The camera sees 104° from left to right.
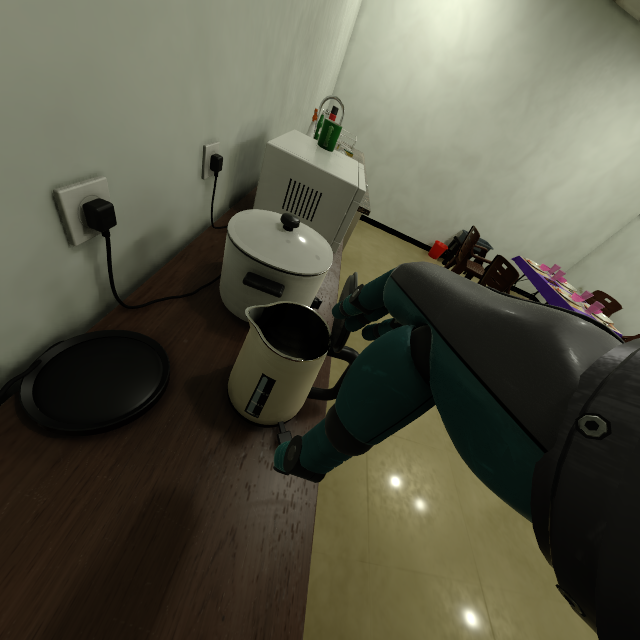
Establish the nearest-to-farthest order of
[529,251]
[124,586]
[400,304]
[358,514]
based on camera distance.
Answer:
[400,304], [124,586], [358,514], [529,251]

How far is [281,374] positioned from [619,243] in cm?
579.8

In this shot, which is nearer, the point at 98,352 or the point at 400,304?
the point at 400,304

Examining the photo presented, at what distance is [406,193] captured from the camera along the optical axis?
377.6cm

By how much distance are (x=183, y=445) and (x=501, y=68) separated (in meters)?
4.54

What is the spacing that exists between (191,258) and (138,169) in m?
0.26

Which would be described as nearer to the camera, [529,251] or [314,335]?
[314,335]

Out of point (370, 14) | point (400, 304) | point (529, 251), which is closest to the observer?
point (400, 304)

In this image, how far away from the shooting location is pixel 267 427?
0.45 m

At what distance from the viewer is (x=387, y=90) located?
304.7 centimetres

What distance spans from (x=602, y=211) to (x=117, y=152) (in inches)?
224.57

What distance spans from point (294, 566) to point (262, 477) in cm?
12.0

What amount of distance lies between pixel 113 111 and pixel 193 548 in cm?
61.9

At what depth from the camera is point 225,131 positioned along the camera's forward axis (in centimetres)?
72.0

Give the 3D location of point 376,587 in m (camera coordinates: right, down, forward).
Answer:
(0.235, 1.111, 1.023)

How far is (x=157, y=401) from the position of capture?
1.357 ft

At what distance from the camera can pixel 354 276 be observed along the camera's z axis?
342 mm

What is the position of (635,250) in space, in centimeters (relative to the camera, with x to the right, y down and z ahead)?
(448.7, -98.8, 350.4)

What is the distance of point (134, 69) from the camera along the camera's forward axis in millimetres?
369

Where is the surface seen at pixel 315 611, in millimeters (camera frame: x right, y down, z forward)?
(-17, 1079, 912)

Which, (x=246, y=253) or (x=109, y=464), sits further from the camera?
(x=246, y=253)

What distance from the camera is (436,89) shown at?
2992mm

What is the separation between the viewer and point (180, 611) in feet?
0.93
